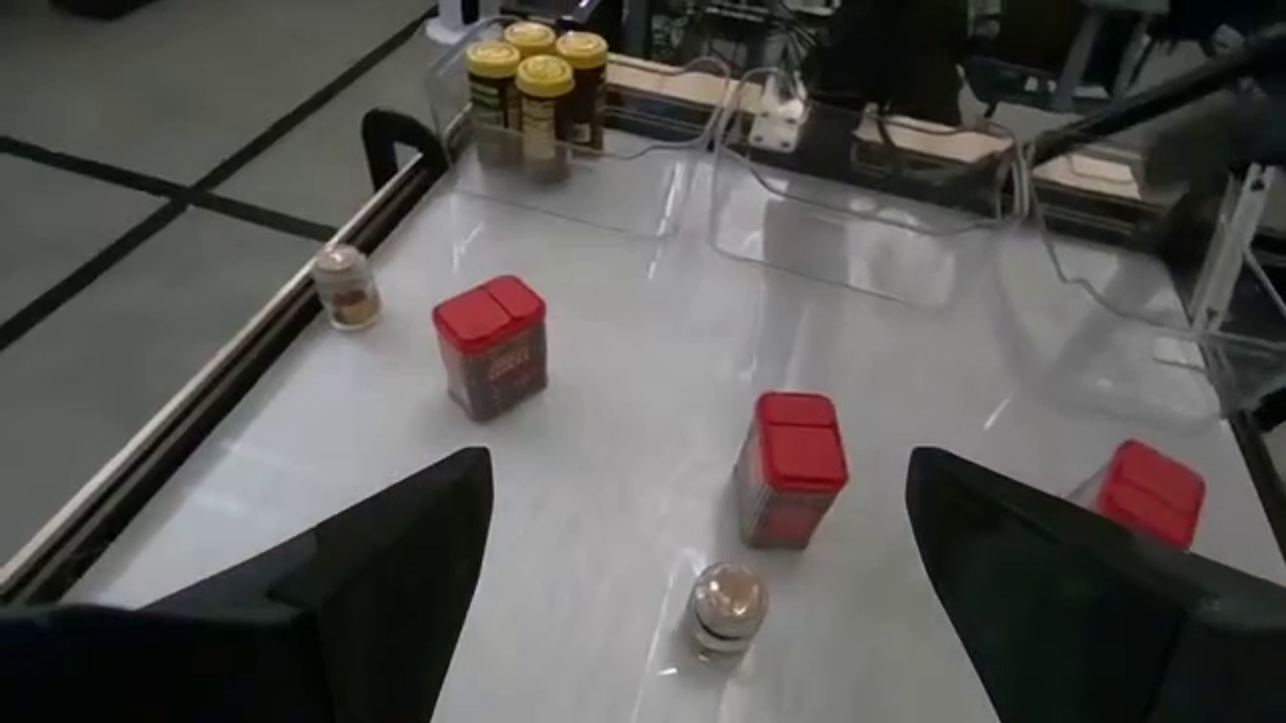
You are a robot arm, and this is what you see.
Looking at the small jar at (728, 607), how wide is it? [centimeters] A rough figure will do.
4 cm
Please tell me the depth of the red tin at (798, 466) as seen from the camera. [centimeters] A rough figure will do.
36 cm
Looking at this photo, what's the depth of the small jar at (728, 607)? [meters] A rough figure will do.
0.33 m
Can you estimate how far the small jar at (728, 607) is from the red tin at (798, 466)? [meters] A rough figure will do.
0.09 m
